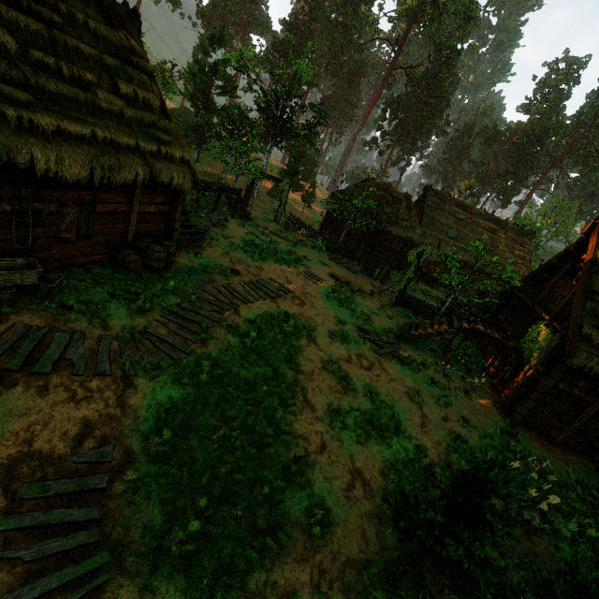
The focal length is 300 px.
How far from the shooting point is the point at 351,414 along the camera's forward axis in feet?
29.9

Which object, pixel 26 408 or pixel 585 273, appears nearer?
pixel 26 408

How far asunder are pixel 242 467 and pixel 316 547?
6.78ft

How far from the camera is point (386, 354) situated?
12602 mm

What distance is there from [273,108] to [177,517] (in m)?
32.6

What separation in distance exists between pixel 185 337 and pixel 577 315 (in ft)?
44.4

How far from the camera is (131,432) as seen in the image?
6055mm

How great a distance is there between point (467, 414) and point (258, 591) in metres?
9.74

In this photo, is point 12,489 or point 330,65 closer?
point 12,489

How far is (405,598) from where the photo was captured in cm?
559

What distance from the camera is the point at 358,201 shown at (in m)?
21.7

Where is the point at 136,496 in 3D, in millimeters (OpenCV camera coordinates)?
(-2884, 3479, 5289)

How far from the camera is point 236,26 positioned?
54.4 meters

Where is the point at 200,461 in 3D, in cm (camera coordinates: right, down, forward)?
(-202, 332, 612)

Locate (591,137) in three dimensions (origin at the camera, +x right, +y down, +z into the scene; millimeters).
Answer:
(48431, -26889, 49594)

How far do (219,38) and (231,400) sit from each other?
129 feet

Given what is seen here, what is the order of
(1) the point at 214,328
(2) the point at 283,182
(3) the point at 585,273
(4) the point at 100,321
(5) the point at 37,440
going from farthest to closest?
(2) the point at 283,182, (3) the point at 585,273, (1) the point at 214,328, (4) the point at 100,321, (5) the point at 37,440

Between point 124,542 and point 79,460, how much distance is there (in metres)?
1.59

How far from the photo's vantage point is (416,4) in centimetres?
4356

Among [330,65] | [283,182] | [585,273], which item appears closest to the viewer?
[585,273]

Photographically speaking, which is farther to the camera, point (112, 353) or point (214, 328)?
point (214, 328)

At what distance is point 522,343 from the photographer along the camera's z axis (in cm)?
1356

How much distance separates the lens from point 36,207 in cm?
790
